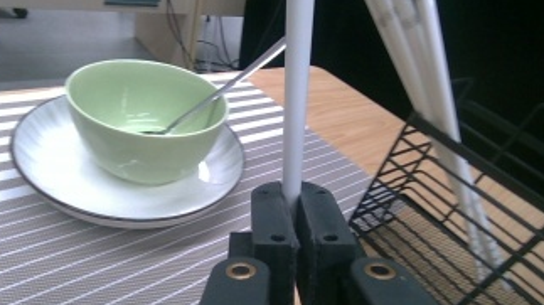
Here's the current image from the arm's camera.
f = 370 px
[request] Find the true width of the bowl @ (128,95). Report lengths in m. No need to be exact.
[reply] 0.11 meters
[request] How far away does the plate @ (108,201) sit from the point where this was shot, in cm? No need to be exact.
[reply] 28 centimeters
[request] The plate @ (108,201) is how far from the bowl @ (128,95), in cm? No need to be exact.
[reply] 10 centimeters
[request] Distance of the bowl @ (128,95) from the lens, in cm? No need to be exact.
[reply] 32 centimeters
